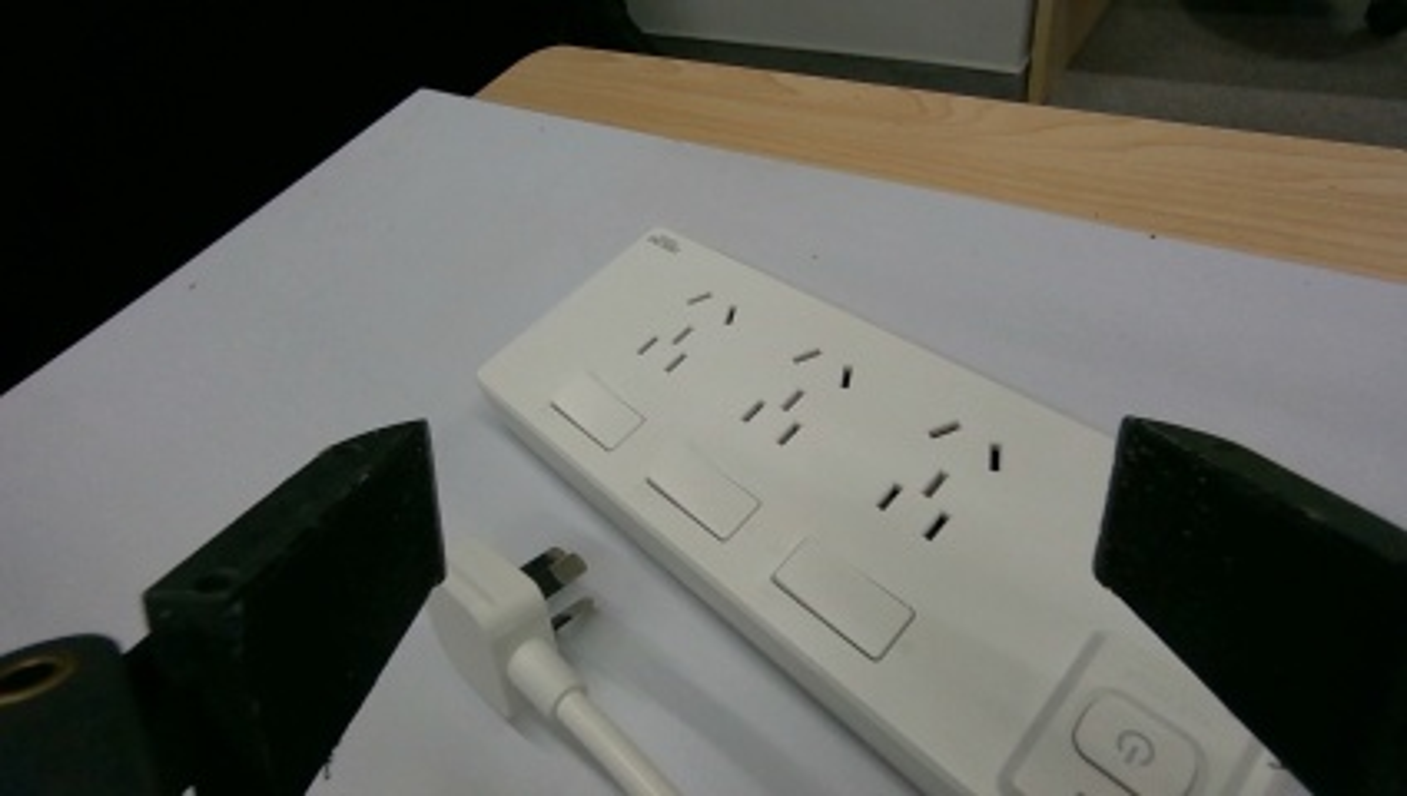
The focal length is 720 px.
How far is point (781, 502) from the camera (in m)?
0.175
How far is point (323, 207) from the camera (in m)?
0.375
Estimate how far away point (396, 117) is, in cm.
42.2
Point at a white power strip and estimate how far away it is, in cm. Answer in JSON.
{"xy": [861, 492], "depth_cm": 17.2}
